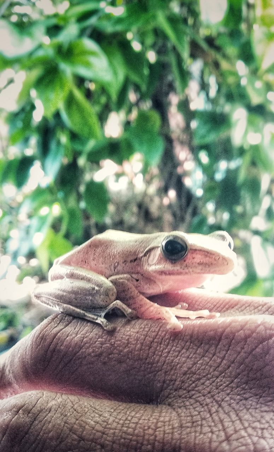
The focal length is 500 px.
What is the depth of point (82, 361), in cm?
38.2
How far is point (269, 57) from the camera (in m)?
0.531
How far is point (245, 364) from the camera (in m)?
0.338
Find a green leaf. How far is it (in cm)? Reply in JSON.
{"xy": [147, 136], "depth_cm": 67.7}
